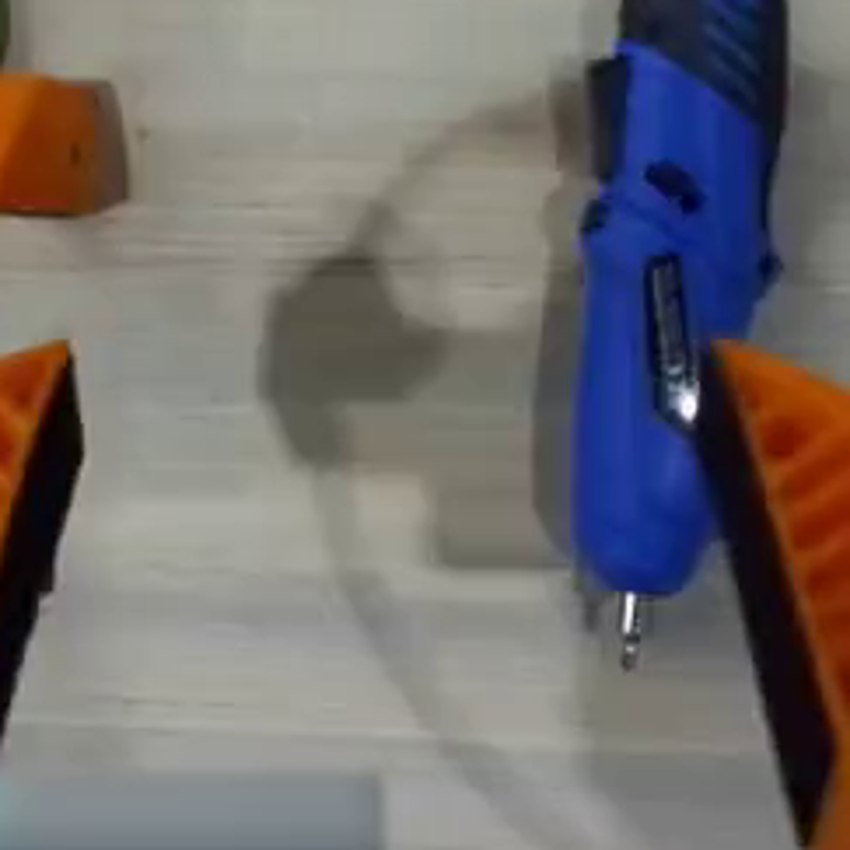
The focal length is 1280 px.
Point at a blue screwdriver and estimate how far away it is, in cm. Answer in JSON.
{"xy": [690, 78], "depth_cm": 34.5}
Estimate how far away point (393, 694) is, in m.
0.402
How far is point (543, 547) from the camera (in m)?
0.395
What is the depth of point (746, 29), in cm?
34.4
